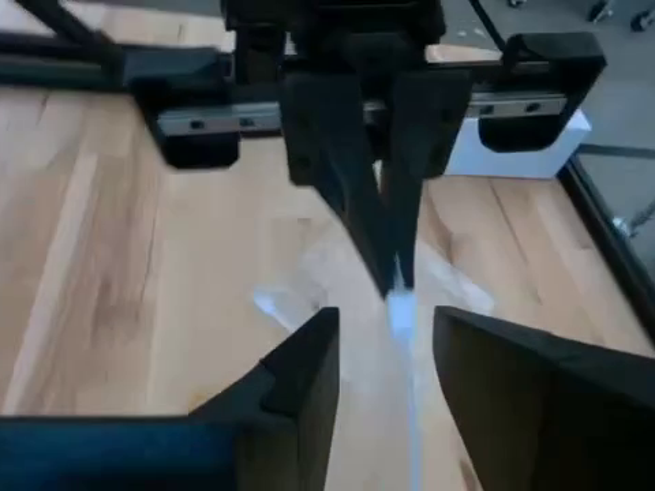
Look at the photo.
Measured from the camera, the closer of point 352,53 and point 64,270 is point 352,53.
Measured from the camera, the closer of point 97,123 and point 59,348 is point 59,348.
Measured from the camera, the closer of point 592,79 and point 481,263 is point 592,79.
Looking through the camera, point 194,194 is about 42.8 cm away.
